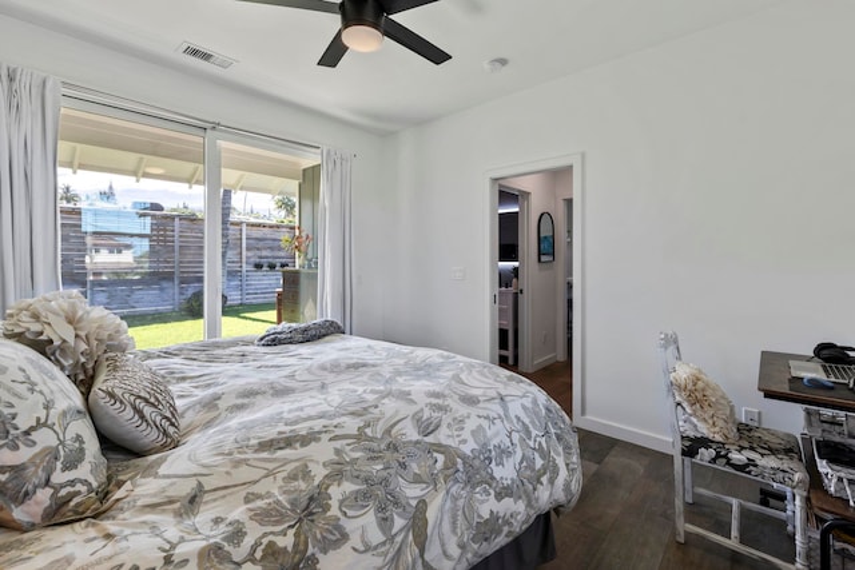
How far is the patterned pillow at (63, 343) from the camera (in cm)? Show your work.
Opposite edges: (6, 310), (94, 373)
Actual span ≈ 30.0 cm
Apparent span = √((94 − 6)² + (373 − 310)²) = 108 px
Focal length ≈ 390 px
Depth = focal length × actual span / apparent span = 390 × 30.0 / 108 = 108.3 cm
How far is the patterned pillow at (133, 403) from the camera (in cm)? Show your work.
Opposite edges: (133, 354), (133, 453)
Actual span ≈ 24.9 cm
Apparent span = 453 − 354 = 99 px
Depth = focal length × actual span / apparent span = 390 × 24.9 / 99 = 98.1 cm
